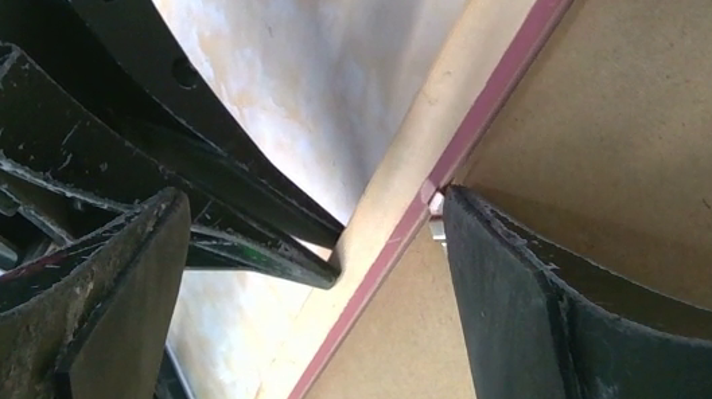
Query: How far are the gripper fingertips from the brown backing board at pixel <689, 149>? A rough figure will do.
Result: ~8 centimeters
